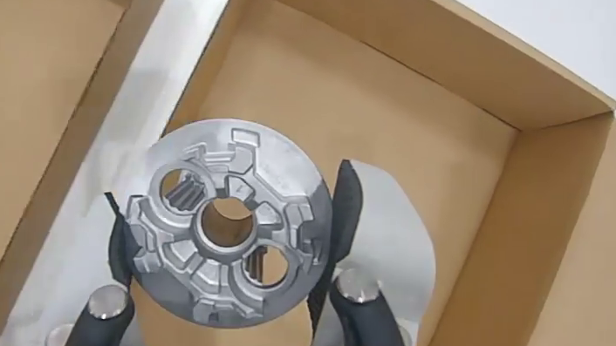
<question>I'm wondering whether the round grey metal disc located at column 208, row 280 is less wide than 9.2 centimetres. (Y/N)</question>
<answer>Y.</answer>
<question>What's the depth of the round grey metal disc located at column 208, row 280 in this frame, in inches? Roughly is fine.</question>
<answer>4 inches.</answer>
